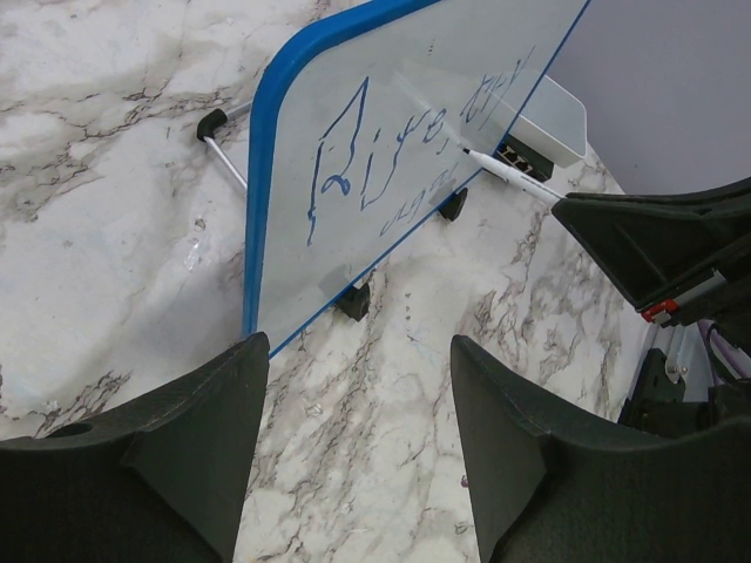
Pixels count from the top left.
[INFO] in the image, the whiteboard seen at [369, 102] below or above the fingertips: Above
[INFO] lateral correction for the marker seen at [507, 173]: Right by 9 cm
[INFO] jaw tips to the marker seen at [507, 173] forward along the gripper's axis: 17 cm
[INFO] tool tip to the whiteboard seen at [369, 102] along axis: 7 cm
